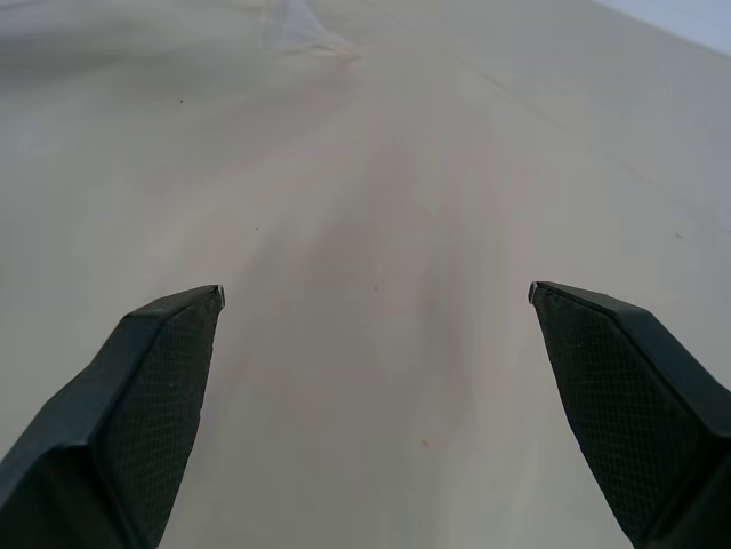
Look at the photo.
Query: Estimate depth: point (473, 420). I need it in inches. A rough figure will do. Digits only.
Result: 6
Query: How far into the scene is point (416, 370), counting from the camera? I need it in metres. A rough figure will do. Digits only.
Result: 0.17
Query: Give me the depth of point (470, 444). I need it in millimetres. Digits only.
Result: 155
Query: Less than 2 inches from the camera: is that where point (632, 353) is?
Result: No.
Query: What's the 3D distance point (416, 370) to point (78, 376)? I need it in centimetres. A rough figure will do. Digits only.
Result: 13
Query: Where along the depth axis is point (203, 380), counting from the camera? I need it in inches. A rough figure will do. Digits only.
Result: 4
